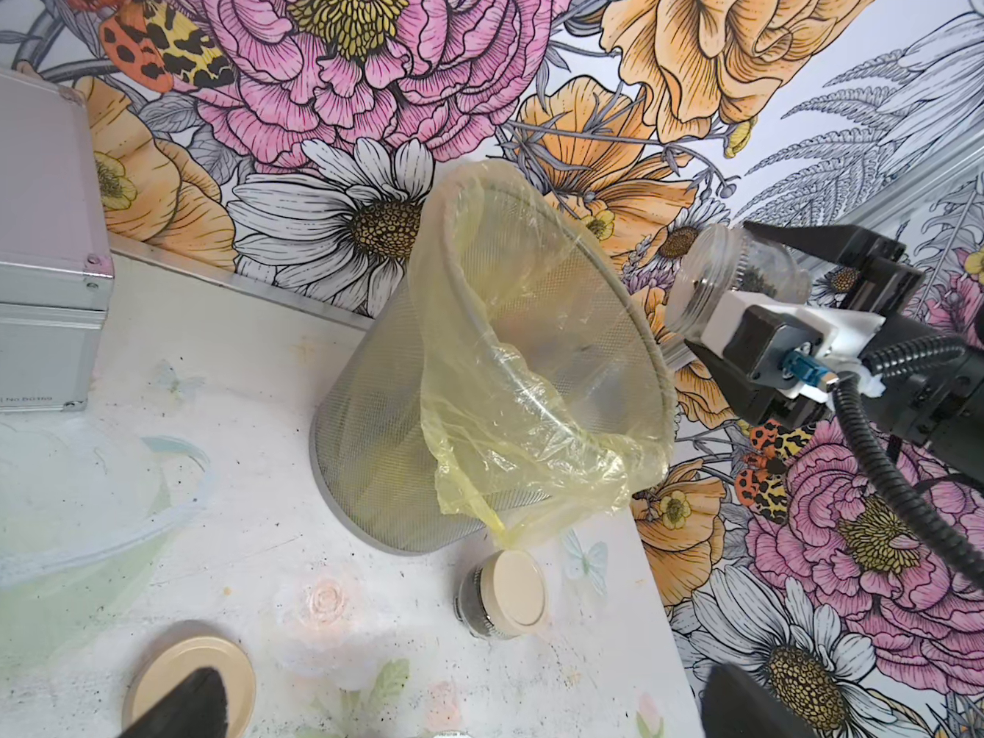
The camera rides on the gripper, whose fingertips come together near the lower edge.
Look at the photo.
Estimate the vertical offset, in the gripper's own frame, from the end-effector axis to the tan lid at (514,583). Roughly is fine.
0.28 m down

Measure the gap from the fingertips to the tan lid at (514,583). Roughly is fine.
0.42 m

